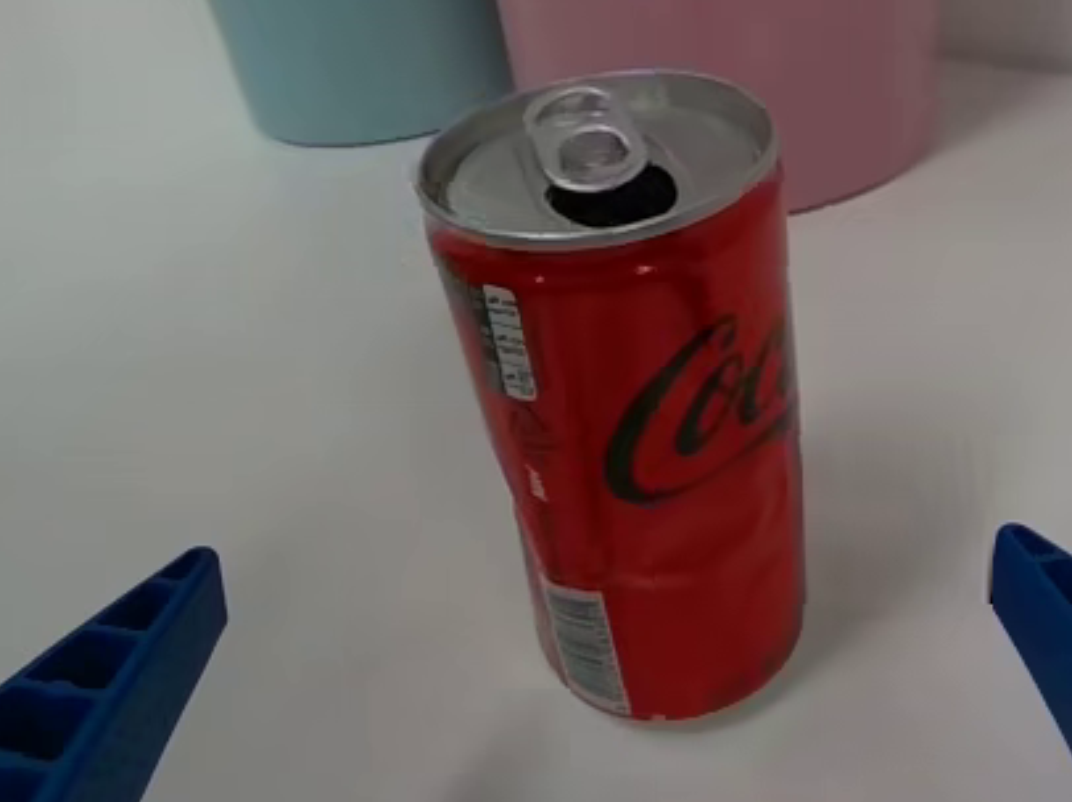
Please, the length of the can? Give it in centimeters.
approx. 11.2 cm
I need the width of the can. Give it in centimeters.
approx. 4.8 cm
camera to the can distance pls
Give it in centimeters.
approx. 14.3 cm
